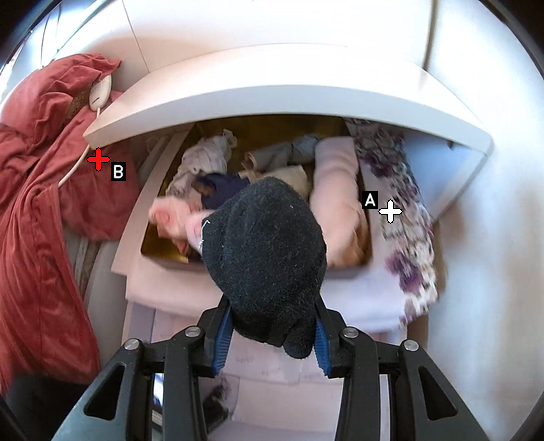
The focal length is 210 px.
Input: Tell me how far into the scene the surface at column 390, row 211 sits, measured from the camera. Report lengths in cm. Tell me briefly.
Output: About 28.4 cm from the camera.
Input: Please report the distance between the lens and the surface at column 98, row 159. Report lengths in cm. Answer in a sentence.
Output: I'd say 25.4 cm.
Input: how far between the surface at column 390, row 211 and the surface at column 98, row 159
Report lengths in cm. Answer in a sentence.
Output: That's roughly 49.6 cm.
